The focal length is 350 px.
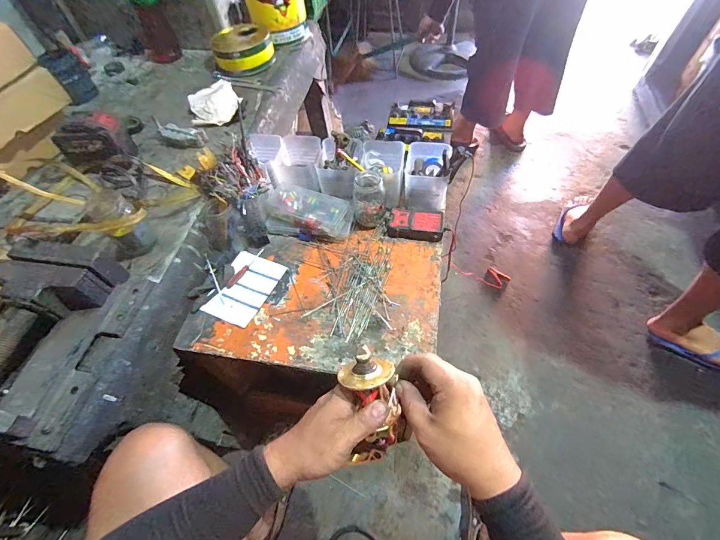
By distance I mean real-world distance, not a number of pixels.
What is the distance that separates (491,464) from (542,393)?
30.38 inches

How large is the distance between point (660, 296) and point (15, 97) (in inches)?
69.27

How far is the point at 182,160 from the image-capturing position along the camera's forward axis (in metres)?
0.767

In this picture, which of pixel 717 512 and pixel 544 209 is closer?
pixel 717 512

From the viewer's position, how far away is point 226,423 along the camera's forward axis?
80.5 cm

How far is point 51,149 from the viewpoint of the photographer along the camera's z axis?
787mm

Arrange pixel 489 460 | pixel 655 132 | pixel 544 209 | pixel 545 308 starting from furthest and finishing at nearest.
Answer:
pixel 544 209
pixel 545 308
pixel 655 132
pixel 489 460

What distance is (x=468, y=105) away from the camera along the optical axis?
137.1 centimetres

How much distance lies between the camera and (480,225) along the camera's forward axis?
4.275 feet

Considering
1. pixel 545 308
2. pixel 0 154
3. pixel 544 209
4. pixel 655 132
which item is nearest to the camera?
pixel 0 154

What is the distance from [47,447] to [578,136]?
1986 mm

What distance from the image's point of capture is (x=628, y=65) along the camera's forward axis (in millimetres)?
1857

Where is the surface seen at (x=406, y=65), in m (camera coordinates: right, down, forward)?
(0.263, -1.157, 1.977)

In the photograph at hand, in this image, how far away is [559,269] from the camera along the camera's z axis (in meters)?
1.185

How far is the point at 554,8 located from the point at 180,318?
1452mm

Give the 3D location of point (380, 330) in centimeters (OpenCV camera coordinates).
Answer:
(3.5, 10.2, 58.5)

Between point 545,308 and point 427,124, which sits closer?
point 545,308

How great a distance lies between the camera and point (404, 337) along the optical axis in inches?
22.67

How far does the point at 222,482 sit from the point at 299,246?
42.7cm

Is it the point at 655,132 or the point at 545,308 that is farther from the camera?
the point at 545,308

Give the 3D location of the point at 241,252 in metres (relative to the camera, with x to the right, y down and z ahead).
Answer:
(-0.234, -0.035, 0.691)

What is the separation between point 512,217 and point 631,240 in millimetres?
415

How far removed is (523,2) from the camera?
1.191 m
